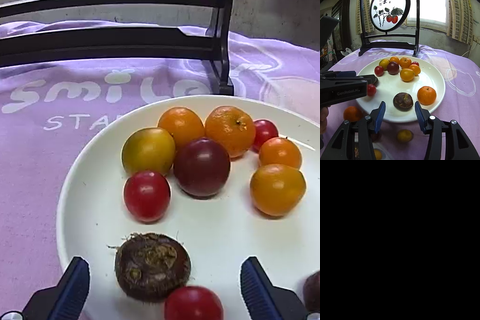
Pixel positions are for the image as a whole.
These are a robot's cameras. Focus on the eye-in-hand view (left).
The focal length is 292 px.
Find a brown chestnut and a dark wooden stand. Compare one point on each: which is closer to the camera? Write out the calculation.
Brown chestnut: at (152, 265), depth ~ 15.1 cm
Dark wooden stand: at (92, 35), depth ~ 30.9 cm
Comparison: 15.1 < 30.9
Closer: brown chestnut
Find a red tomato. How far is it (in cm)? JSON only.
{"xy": [193, 313], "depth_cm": 13.1}
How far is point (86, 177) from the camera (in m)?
0.194
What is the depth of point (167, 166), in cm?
20.4
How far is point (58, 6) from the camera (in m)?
0.268
